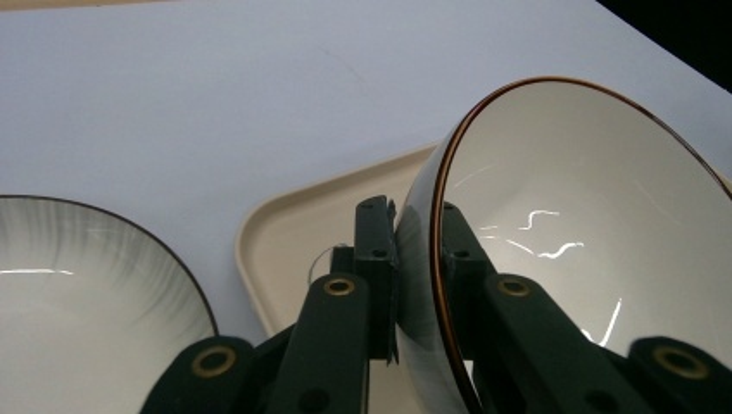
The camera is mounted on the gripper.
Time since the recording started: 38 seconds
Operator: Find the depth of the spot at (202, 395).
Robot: Maybe 5.1 cm.
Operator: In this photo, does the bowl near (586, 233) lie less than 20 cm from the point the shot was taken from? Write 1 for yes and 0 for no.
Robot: 1
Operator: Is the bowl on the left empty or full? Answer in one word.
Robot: Empty
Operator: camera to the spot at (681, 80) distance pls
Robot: Approximately 43.1 cm.
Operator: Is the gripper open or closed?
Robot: The gripper is closed on the side of a bowl.
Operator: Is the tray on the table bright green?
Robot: No, it's beige.
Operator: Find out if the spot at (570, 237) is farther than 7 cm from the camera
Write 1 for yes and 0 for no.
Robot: 1
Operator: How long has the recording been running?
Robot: The recording has been running for 38 seconds.
